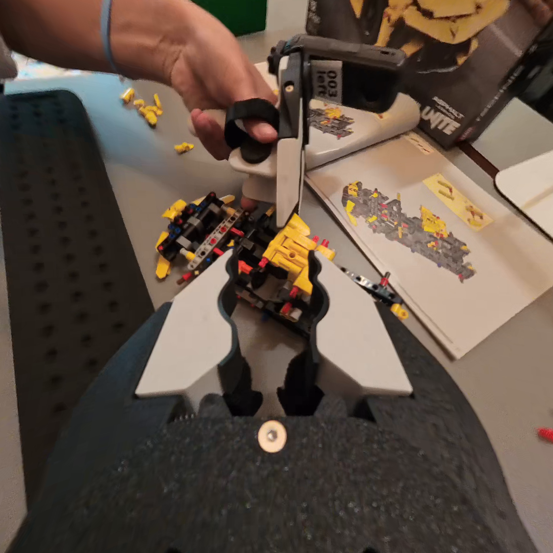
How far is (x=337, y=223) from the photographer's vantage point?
27.2cm

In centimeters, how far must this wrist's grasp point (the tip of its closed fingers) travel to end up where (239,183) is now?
18.0

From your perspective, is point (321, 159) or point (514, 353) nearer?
point (514, 353)

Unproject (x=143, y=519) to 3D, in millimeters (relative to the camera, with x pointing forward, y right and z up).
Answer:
(39, -23, -41)

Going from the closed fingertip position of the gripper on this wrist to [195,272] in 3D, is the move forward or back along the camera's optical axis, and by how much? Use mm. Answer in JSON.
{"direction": "forward", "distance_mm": 61}

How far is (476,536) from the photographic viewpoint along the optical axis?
0.038m

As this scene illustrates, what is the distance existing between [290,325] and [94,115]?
0.419m

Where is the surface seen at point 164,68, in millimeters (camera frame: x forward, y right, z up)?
(216, -105, 193)

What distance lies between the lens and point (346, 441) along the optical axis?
0.049 metres

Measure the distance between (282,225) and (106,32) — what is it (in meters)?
0.241

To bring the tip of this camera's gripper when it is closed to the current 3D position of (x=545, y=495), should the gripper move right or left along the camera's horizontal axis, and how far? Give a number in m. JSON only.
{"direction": "right", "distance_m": 0.199}

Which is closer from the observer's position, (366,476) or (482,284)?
(366,476)

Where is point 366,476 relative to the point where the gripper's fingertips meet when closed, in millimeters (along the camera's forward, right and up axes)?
(-108, 18, -53)

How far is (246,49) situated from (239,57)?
1.112ft

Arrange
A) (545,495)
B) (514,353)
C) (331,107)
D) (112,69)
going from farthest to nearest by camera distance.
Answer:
(331,107), (112,69), (514,353), (545,495)

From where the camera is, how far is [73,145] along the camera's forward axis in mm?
284

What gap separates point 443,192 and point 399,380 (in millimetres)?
318

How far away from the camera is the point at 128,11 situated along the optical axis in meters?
0.199

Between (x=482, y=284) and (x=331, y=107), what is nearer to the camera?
(x=482, y=284)

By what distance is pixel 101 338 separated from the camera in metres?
0.189

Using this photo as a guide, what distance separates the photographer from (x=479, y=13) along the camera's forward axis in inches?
9.61

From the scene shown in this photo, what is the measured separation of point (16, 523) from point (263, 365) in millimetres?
193

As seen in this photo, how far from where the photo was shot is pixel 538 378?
205 mm

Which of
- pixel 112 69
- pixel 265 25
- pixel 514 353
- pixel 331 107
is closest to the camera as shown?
pixel 514 353

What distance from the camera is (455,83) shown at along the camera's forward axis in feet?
0.938

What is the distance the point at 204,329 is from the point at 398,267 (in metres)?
0.229

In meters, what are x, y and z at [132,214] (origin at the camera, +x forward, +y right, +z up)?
(0.270, -0.168, 0.073)
